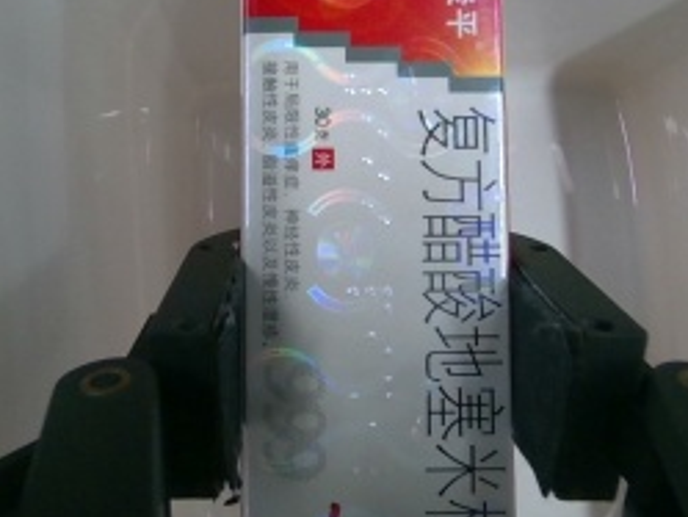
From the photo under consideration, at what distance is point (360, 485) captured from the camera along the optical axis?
0.082m

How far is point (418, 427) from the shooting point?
0.082m

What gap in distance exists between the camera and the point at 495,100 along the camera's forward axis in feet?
0.269

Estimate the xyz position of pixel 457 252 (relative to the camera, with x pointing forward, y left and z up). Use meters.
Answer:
(0.083, -0.015, 0.001)

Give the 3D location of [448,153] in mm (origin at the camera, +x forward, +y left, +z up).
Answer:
(82, -14, 14)

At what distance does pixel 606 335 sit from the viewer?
0.071 m

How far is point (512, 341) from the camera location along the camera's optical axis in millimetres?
86

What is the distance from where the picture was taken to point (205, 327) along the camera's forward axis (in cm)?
7.1

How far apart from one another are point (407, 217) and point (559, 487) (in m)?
0.040

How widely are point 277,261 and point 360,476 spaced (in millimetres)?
31

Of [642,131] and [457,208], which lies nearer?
[457,208]

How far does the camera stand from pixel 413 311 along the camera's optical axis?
0.082 metres

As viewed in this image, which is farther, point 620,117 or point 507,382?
point 620,117

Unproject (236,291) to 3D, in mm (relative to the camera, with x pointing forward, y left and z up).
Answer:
(81, 15, -4)

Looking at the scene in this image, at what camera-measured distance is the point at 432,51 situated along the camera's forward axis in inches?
3.18

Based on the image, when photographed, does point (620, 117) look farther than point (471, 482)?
Yes

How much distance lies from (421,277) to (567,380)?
0.022 metres

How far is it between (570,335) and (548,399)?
0.010 meters

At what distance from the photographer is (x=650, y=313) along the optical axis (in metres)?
0.207

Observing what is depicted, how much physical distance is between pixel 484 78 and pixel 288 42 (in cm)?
2.7
